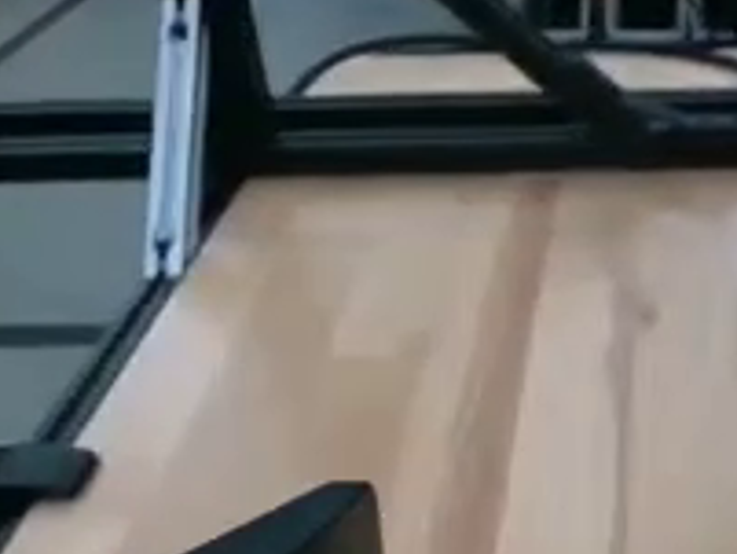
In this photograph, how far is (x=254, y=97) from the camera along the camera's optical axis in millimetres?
714

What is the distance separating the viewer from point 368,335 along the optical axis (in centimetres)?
56.9

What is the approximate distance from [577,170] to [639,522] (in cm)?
29.7

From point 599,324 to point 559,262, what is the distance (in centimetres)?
6.3

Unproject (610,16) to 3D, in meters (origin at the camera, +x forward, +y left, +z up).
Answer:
(2.311, -0.473, 0.512)

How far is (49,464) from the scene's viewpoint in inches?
20.25

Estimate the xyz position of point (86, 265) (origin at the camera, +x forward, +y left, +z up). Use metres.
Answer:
(2.471, 0.508, 0.017)

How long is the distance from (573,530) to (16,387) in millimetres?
1807

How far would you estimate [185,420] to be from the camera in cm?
53.6

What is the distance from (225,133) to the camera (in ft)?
2.334

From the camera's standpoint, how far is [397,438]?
500mm

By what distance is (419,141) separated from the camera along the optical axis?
2.310ft

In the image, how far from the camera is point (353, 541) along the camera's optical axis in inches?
4.07

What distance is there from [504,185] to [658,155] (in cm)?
9.0

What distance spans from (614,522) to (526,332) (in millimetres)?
136

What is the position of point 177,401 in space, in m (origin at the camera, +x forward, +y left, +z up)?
(0.551, 0.078, -0.055)

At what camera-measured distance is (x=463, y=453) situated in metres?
0.485
